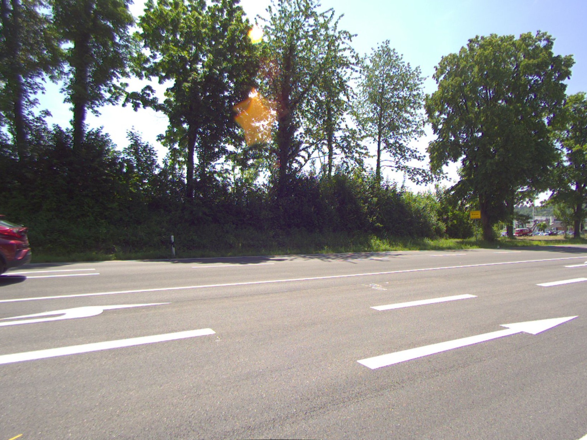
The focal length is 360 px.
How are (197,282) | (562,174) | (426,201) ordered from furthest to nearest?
(562,174), (426,201), (197,282)

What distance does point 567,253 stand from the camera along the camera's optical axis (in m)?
18.8

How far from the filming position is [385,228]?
96.3 feet

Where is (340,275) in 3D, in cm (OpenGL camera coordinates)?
(126, -144, -982)

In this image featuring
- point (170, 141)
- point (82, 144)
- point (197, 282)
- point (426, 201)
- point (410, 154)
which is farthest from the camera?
point (426, 201)

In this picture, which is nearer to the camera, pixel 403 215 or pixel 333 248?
pixel 333 248

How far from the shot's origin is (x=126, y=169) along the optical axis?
750 inches

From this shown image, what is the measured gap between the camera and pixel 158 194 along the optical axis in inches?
775

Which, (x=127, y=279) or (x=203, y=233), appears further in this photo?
(x=203, y=233)

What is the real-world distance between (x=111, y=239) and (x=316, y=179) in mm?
14248

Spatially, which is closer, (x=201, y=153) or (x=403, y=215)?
(x=201, y=153)

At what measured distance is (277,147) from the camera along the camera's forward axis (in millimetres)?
26179

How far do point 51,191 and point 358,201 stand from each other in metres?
19.7

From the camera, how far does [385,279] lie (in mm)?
9296

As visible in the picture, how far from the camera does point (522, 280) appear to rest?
9.89m

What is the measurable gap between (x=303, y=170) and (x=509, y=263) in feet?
47.5

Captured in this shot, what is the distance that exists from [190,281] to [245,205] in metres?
14.0

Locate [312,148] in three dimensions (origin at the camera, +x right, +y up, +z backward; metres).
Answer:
(1.42, 5.09, -26.76)

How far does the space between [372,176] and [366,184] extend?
975 millimetres

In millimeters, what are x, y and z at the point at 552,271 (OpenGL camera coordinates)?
(8221, -1574, -11768)

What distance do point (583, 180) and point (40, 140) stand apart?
183 feet

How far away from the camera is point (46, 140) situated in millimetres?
17063

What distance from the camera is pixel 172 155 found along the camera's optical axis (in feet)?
71.7
